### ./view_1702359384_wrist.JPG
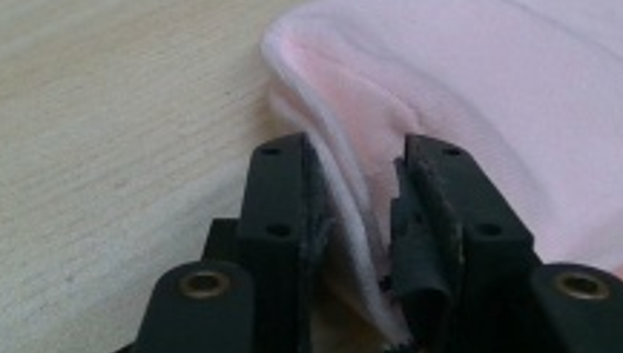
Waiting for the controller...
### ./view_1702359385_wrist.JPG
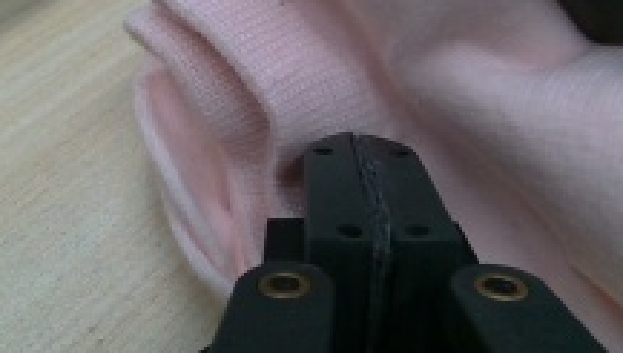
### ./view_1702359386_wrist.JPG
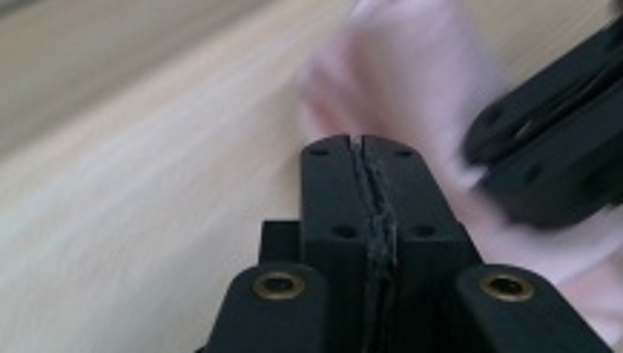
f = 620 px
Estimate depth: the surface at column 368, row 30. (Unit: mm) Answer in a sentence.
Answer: Relative to the camera, the surface at column 368, row 30 sits at a depth of 122 millimeters.
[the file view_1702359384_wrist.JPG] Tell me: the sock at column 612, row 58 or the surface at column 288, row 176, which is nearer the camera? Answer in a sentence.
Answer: Of the sock at column 612, row 58 and the surface at column 288, row 176, the shallower in depth is the surface at column 288, row 176.
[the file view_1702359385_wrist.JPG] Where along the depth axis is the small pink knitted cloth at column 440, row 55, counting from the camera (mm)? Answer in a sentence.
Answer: The small pink knitted cloth at column 440, row 55 sits 82 millimeters from the camera.
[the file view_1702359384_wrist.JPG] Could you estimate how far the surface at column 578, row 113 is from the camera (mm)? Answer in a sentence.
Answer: In camera coordinates, the surface at column 578, row 113 has a depth of 121 millimeters.
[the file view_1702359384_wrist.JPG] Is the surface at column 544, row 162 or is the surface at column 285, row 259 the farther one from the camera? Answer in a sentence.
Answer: Depth comparison of the surface at column 544, row 162 and the surface at column 285, row 259: the farther is the surface at column 544, row 162.
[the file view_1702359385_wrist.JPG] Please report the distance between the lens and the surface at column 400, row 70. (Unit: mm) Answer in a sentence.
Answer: Seen from the camera, the surface at column 400, row 70 lies at a depth of 86 millimeters.
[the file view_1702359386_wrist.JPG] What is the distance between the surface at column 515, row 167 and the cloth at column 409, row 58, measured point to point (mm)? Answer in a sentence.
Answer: Measured point to point, the surface at column 515, row 167 and the cloth at column 409, row 58 are 29 millimeters apart.
